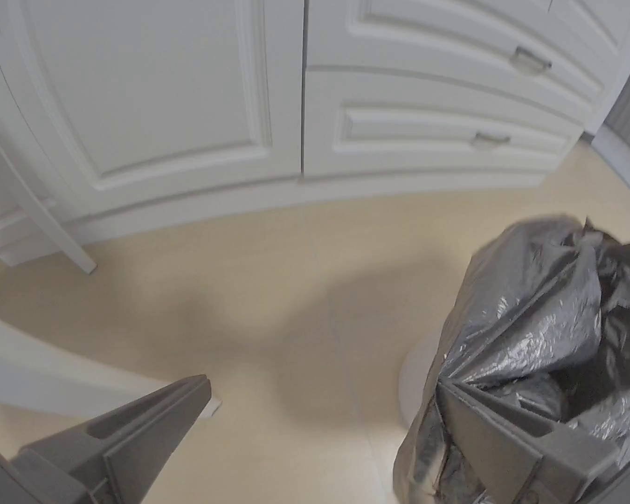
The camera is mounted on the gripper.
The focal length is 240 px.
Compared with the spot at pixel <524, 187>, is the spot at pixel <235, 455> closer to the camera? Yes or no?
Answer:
yes
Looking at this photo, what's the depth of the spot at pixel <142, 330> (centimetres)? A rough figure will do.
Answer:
approximately 33 centimeters
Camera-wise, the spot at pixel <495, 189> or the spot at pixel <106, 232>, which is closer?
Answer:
the spot at pixel <106, 232>
